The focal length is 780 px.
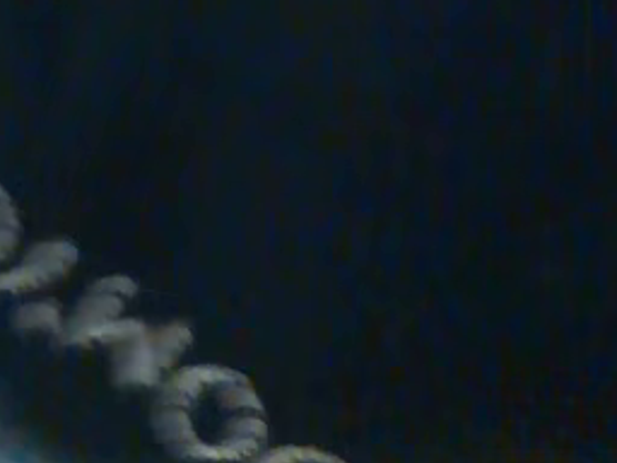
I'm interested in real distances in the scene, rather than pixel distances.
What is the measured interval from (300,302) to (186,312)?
0.037 feet

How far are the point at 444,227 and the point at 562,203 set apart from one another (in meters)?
0.011

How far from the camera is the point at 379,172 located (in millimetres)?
74

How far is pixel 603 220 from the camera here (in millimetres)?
77

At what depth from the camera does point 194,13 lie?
0.222ft

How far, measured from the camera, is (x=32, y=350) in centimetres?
8.0

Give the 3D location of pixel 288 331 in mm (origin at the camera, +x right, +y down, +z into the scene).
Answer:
(-2, 10, 80)

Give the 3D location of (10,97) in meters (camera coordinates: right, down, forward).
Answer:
(-0.028, -0.013, 0.070)

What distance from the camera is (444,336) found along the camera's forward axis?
0.262ft

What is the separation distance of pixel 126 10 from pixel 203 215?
0.81 inches

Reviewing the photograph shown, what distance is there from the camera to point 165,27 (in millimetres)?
68

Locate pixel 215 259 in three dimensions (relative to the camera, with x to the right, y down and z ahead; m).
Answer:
(-0.009, 0.003, 0.076)

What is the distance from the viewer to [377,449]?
0.278 feet

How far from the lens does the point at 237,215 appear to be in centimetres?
7.4

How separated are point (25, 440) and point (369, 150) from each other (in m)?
0.049

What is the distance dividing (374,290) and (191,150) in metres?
0.022

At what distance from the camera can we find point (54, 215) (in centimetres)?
7.5
